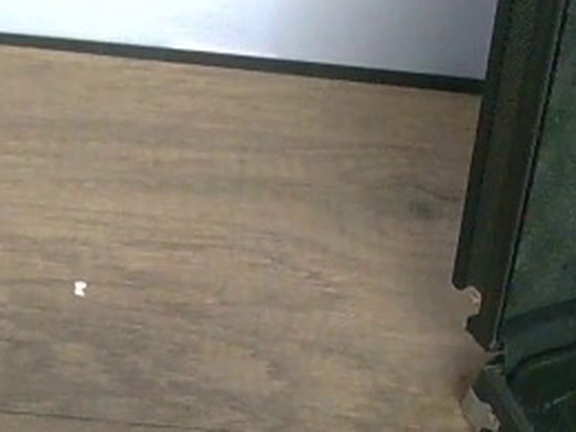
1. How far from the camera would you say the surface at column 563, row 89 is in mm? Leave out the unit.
290
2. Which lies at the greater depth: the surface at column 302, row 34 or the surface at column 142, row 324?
surface at column 302, row 34
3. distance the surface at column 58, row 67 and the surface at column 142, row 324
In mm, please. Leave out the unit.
178
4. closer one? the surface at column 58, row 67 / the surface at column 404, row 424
surface at column 404, row 424
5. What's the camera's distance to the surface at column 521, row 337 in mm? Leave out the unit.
354
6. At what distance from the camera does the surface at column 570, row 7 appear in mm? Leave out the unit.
271
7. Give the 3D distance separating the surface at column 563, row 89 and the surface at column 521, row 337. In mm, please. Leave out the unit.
109
